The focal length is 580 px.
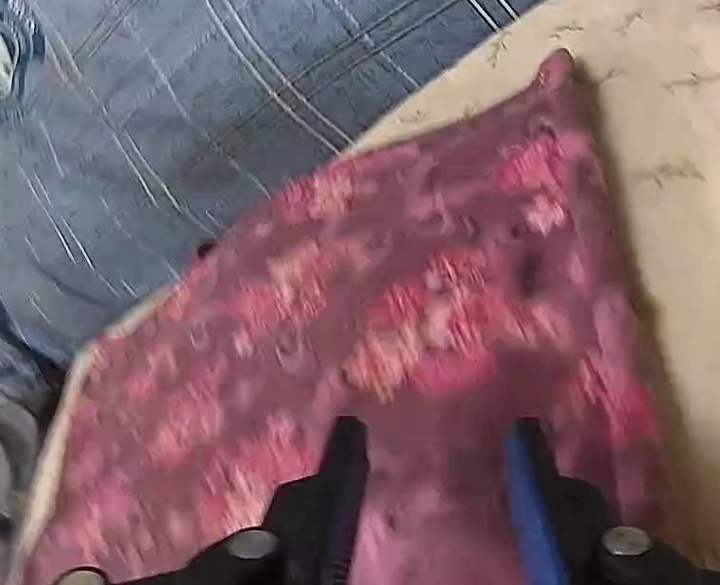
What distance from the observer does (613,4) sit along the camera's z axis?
25.9 cm

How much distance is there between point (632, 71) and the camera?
0.219m

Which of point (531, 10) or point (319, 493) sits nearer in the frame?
point (319, 493)

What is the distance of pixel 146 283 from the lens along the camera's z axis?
1.744 feet

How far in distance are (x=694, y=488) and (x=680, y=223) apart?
0.085 m

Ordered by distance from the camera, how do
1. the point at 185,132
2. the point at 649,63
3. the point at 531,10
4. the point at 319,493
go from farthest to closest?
the point at 185,132, the point at 531,10, the point at 649,63, the point at 319,493

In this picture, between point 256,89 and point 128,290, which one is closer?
point 256,89

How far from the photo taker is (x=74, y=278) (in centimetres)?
55.5

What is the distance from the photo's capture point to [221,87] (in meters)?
0.405

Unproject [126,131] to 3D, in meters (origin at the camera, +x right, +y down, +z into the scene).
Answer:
(-0.198, -0.132, 0.448)

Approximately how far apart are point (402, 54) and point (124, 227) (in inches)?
11.75

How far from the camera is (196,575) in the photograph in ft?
0.238

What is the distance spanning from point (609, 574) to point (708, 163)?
0.495 feet

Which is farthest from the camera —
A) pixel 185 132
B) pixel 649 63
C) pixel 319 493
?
pixel 185 132

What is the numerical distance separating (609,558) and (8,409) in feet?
2.554

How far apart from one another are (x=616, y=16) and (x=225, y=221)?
0.336m

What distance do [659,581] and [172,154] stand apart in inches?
17.94

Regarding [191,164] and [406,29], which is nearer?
[406,29]

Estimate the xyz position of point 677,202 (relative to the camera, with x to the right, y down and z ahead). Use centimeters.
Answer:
(10.3, -2.9, 16.9)

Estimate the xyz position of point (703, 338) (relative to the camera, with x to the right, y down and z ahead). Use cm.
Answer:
(9.4, 1.3, 14.0)

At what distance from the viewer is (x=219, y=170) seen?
17.51 inches

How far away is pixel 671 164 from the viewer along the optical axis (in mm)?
178

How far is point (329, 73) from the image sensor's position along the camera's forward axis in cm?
37.9
